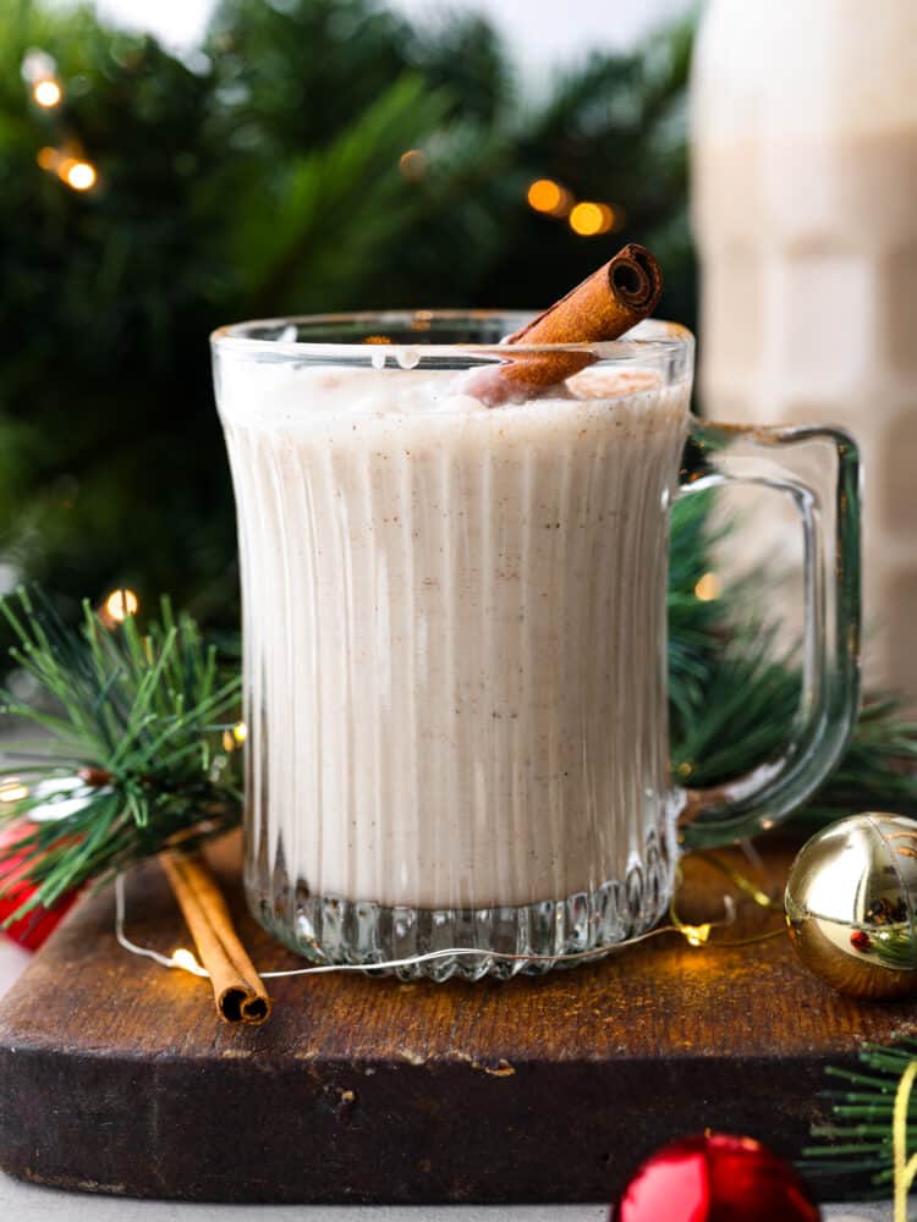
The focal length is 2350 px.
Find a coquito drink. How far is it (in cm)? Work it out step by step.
Location: (483, 628)
Opposite edges: (473, 315), (493, 970)
Size in the image = √((493 - 473)² + (970 - 315)²) = 655 px
Physical size ≈ 11.0 cm
Depth = focal length · physical size / size in the image = 2350 · 11.0 / 655 = 39.5 cm
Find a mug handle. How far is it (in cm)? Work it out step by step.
Location: (818, 637)
Opposite edges: (774, 824), (803, 428)
Size in the image = √((803 - 774)² + (824 - 428)²) = 397 px
Physical size ≈ 7.2 cm
Depth = focal length · physical size / size in the image = 2350 · 7.2 / 397 = 42.6 cm
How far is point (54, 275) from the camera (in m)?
0.542
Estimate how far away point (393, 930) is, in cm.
39.9
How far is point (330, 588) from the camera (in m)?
0.390
